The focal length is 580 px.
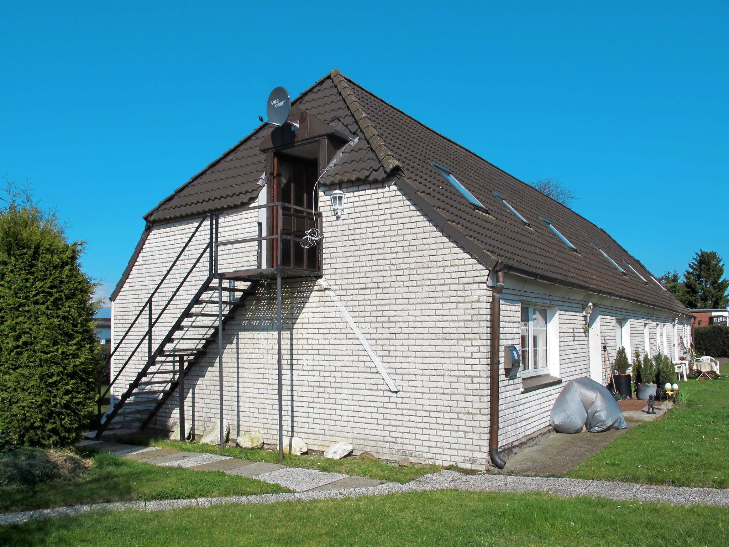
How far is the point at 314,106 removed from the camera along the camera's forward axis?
11.4 meters

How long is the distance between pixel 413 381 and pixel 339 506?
2.63 m

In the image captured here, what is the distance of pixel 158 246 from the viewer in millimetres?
12922

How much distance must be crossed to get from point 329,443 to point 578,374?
5.67 m

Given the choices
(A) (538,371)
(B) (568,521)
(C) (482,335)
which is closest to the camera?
(B) (568,521)

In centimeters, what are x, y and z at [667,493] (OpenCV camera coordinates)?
(337, 244, 644)

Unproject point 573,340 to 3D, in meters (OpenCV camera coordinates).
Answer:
(4.18, 1.35, 11.57)

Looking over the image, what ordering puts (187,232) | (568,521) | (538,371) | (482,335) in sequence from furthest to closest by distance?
(187,232)
(538,371)
(482,335)
(568,521)

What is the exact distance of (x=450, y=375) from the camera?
822cm

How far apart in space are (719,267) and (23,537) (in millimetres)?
60230

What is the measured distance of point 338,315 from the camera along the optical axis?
9461mm

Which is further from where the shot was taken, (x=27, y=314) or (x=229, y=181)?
(x=229, y=181)

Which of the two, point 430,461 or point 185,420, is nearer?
point 430,461

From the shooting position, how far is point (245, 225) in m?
11.2

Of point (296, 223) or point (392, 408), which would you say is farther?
point (296, 223)

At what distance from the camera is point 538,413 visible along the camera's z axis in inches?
386

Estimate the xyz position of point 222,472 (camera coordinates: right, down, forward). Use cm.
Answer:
(-198, 276, 806)

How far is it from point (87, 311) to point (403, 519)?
600cm

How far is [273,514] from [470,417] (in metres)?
3.16

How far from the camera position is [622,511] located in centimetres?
571

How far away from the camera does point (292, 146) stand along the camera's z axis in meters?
10.5

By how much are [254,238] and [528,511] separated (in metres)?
6.03

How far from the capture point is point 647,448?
8.63 meters
